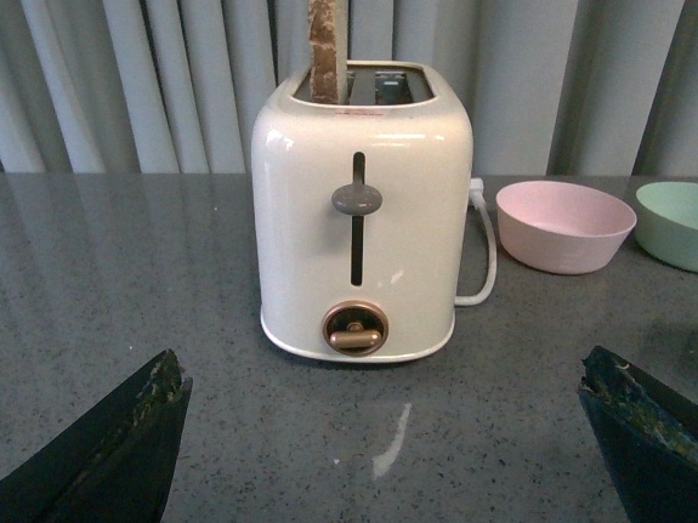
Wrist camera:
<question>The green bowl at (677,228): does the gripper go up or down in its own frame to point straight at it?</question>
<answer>Down</answer>
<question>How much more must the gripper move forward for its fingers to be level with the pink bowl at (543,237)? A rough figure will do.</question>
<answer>About 27 cm</answer>
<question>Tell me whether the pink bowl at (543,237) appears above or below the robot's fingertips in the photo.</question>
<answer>Above</answer>
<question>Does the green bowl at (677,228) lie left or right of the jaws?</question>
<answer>Right</answer>
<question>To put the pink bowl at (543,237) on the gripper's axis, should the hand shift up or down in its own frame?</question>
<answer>Down</answer>
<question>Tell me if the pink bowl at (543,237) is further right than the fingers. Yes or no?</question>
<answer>Yes</answer>
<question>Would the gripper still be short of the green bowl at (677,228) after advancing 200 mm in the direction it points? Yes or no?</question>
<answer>Yes</answer>
